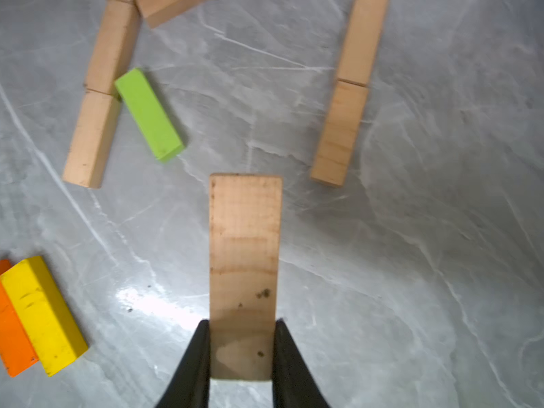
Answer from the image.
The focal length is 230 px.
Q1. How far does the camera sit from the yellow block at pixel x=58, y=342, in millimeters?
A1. Roughly 188 millimeters from the viewpoint.

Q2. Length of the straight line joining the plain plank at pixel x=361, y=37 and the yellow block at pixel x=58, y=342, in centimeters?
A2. Estimated: 33.7 centimeters.

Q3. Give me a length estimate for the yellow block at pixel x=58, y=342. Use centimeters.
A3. 8.9 centimeters or so.

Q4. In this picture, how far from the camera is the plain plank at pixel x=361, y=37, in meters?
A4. That's 0.182 meters.

